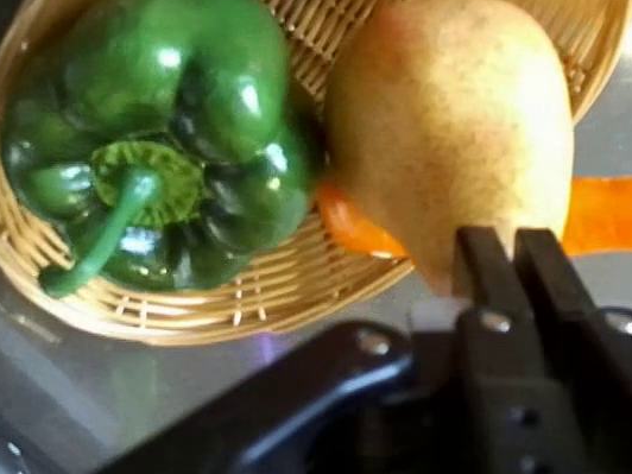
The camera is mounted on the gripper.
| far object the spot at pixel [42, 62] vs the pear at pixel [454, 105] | The spot at pixel [42, 62] |
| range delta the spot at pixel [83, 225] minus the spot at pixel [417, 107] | 51 millimetres |
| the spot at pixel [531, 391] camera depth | 103 millimetres |
